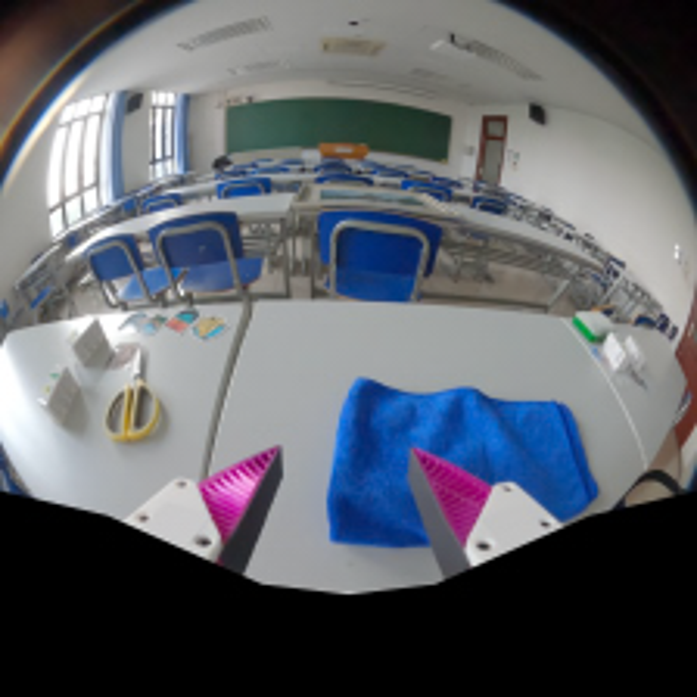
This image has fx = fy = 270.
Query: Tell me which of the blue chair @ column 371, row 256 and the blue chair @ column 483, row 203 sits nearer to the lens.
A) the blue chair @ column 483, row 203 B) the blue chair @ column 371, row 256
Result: B
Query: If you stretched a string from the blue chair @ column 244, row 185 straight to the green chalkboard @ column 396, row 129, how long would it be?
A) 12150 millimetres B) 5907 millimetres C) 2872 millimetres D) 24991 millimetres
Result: B
